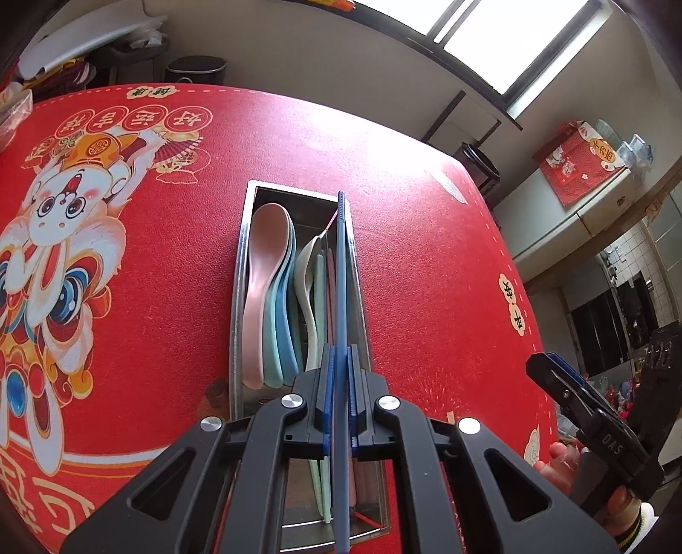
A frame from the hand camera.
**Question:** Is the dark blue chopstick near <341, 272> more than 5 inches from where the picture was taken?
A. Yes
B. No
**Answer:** A. Yes

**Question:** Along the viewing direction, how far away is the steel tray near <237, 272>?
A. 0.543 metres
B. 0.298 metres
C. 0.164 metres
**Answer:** C. 0.164 metres

